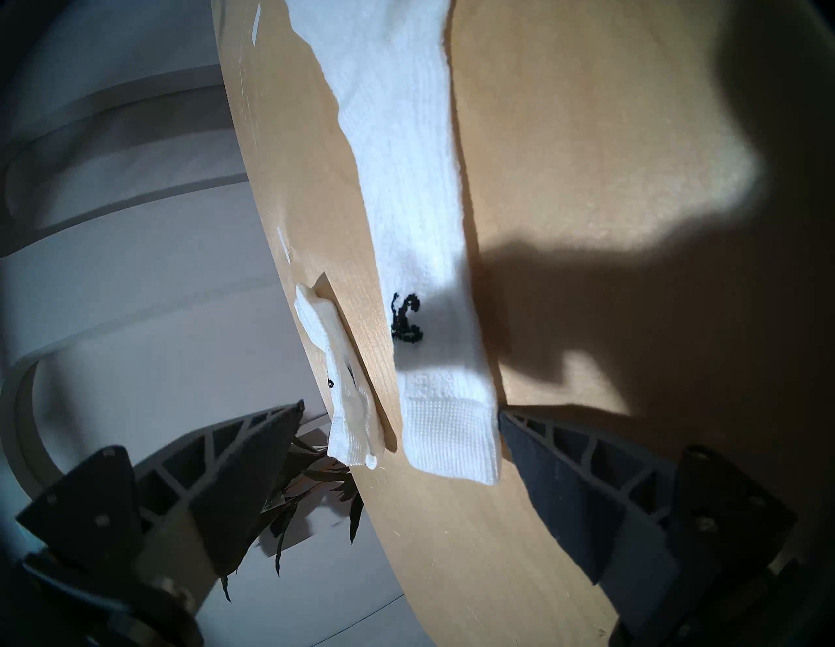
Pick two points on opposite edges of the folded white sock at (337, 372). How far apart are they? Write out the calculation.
True size: about 12.8 cm
Edges: (321, 298), (359, 465)
Size in pixels = sqrt((359 - 321)^2 + (465 - 298)^2) = 171 px
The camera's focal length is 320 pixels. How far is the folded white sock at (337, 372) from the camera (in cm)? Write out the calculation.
Depth = focal length * true size / size in pixels = 320 * 12.8 / 171 = 24.0 cm
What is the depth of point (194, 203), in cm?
138.4
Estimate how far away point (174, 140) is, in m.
1.50
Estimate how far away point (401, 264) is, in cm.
13.4
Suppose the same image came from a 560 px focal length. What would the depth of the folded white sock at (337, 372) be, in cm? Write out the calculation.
Depth = focal length * true size / size in pixels = 560 * 12.8 / 171 = 41.9 cm
